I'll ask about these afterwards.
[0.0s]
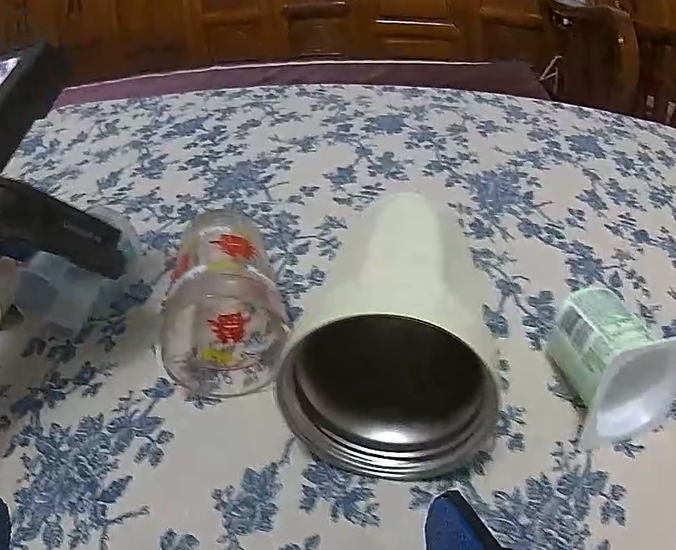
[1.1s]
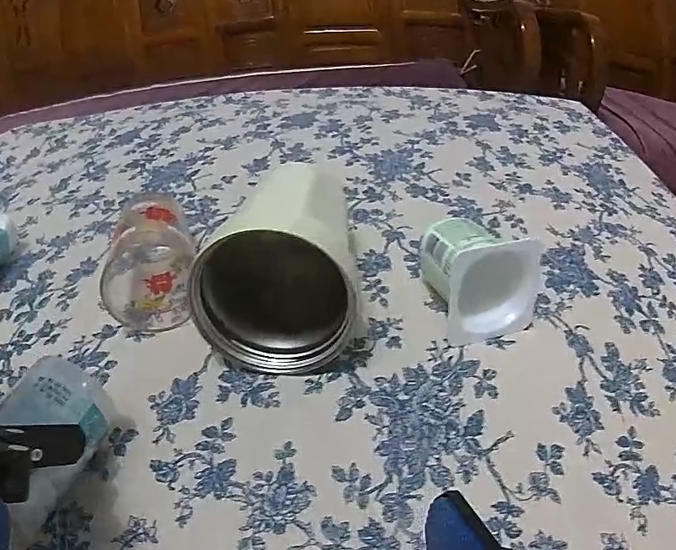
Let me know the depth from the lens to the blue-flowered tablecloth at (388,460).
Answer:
Around 241 mm.
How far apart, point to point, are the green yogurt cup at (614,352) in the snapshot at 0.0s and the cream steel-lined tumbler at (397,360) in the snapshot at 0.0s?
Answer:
Around 104 mm.
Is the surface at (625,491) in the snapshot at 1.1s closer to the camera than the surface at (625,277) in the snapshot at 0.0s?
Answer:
Yep.
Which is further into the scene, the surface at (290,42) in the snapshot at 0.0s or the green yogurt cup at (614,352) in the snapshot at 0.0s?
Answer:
The surface at (290,42) in the snapshot at 0.0s.
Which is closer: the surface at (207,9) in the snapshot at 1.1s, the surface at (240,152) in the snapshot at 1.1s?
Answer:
The surface at (240,152) in the snapshot at 1.1s.
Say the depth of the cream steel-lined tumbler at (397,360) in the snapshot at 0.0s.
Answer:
Around 227 mm.
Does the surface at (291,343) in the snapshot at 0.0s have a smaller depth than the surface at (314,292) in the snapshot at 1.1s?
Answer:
Yep.
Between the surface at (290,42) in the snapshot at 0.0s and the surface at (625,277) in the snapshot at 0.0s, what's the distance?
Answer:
Around 1129 mm.
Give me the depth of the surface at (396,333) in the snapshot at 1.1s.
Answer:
Around 315 mm.
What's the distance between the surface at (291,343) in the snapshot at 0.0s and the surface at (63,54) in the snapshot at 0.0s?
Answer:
Around 185 mm.
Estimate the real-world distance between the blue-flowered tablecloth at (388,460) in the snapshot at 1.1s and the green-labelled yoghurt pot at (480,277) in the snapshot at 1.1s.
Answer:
Around 116 mm.
